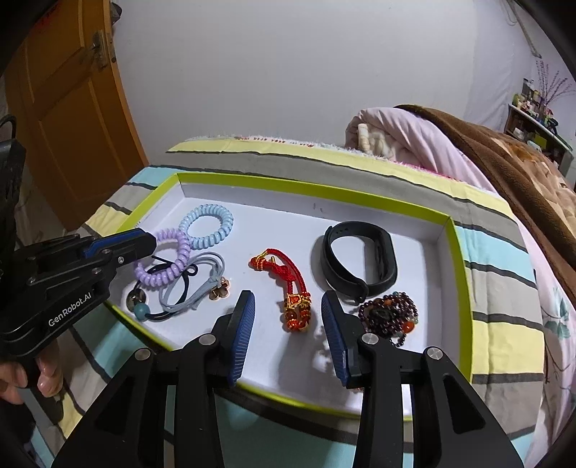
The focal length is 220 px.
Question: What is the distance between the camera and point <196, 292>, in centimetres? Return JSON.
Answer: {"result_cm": 14.6}

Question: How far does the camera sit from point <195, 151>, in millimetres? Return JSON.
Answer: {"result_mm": 327}

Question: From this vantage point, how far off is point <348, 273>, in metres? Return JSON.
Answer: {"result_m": 0.137}

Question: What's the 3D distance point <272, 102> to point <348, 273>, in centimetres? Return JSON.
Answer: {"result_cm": 113.4}

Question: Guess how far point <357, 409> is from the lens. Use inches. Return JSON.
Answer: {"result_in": 3.7}

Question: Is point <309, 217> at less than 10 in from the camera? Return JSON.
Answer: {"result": true}

